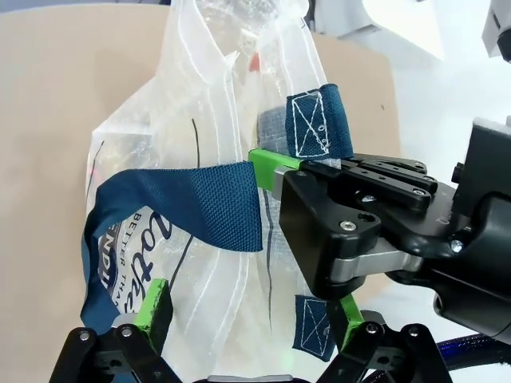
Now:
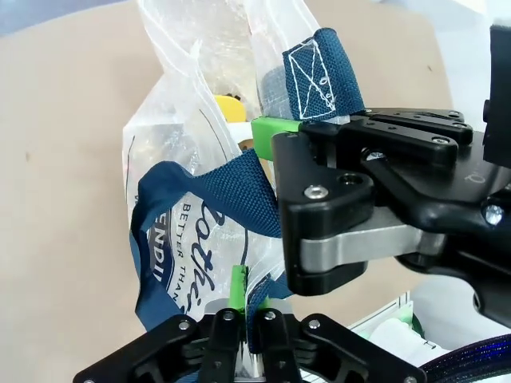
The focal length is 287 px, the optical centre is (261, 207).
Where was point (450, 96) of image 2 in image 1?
[399, 137]
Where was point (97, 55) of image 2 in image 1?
[74, 53]
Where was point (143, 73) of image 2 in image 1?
[117, 79]
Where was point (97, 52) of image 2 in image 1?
[74, 50]
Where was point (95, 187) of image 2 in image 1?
[55, 190]
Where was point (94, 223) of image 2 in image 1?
[50, 227]
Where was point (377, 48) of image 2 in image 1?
[337, 84]
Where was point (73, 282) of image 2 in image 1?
[24, 287]
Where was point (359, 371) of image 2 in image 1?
on the gripper
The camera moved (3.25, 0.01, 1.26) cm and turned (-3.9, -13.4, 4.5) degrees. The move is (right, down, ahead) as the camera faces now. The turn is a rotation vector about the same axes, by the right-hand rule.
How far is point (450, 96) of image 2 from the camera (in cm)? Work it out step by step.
Same point in image 1: (399, 137)
Lens distortion: too large to triangulate
Depth ≈ 55.6 cm
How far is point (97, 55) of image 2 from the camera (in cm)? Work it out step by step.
Same point in image 1: (74, 53)
Lens distortion: too large to triangulate
Depth ≈ 31.4 cm
